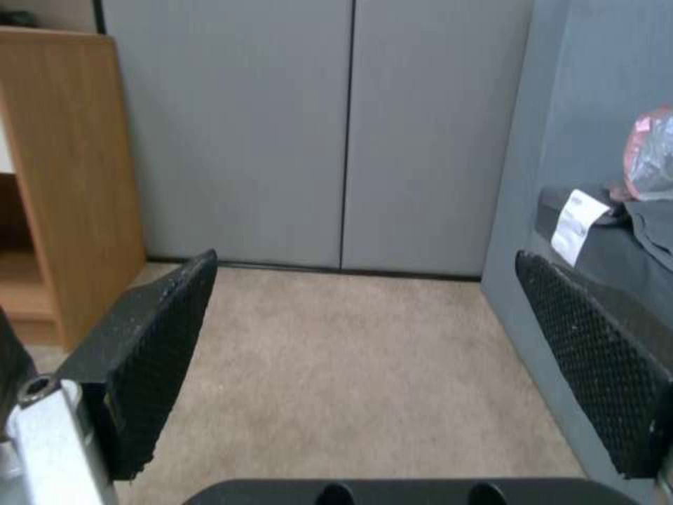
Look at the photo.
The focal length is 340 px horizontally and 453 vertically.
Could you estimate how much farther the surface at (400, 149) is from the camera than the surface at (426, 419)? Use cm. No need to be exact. 27 centimeters.
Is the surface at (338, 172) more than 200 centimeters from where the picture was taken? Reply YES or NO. NO
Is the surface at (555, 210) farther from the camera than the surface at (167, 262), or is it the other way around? It's the surface at (167, 262).
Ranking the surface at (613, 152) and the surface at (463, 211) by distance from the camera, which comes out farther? The surface at (463, 211) is further.
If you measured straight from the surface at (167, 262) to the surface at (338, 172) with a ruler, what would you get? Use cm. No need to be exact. That's roughly 54 centimeters.
